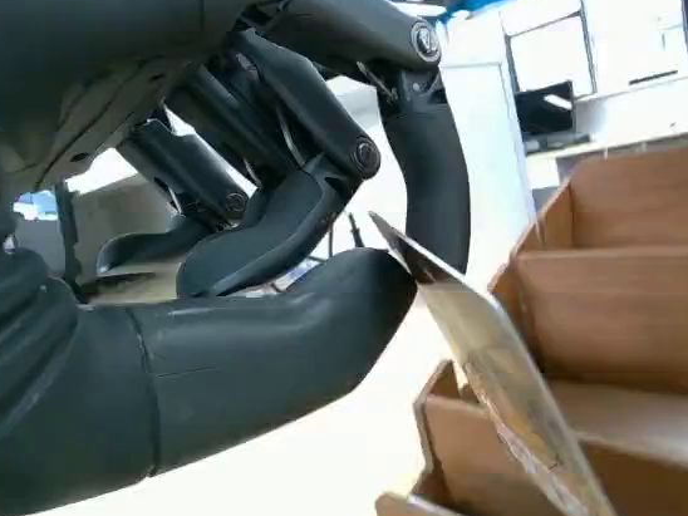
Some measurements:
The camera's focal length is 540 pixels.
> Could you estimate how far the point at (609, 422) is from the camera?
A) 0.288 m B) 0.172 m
B
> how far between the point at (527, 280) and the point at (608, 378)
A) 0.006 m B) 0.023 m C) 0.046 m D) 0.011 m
C
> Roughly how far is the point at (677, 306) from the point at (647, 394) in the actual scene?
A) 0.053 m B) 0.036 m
B
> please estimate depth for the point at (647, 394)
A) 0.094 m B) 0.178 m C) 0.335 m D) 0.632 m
B
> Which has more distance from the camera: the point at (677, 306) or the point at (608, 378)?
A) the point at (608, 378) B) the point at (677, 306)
A
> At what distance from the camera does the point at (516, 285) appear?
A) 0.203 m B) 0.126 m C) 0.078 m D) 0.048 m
A
